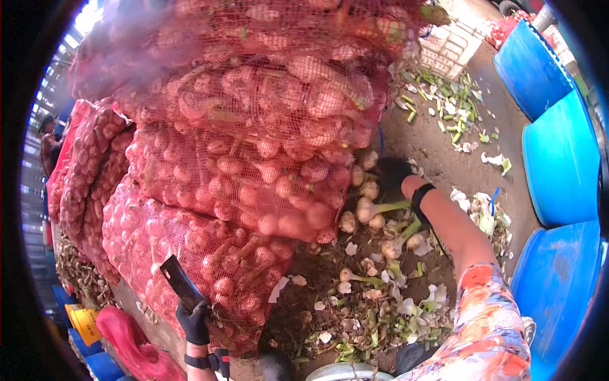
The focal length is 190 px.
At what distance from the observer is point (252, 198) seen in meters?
0.386

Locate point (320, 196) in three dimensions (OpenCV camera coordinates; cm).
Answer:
(0.5, 0.7, 41.8)

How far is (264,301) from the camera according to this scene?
378 mm

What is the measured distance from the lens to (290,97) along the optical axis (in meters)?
0.217

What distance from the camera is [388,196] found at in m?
0.496

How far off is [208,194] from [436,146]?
64.3cm

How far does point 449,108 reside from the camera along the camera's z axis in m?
0.521

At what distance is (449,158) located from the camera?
512mm

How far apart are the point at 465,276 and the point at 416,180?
0.961 feet

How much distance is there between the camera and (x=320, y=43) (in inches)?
5.61

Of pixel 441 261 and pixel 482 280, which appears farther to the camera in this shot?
pixel 441 261

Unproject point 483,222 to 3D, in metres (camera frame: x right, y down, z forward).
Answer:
(0.486, 0.086, 0.408)

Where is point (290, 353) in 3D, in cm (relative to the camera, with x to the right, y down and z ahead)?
(-8.0, 47.4, 42.6)

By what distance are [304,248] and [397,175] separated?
1.052 ft

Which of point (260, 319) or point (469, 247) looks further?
point (260, 319)

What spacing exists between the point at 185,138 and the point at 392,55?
17.49 inches

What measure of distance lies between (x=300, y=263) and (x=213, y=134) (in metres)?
0.375

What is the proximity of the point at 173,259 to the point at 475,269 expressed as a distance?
51.8cm

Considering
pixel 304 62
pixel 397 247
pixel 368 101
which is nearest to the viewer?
pixel 304 62

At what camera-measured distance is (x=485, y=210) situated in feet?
1.386

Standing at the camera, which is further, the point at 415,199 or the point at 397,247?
the point at 397,247

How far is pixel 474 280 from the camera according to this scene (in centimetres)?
18.1

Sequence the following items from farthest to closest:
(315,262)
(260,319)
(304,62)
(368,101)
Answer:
1. (315,262)
2. (260,319)
3. (368,101)
4. (304,62)
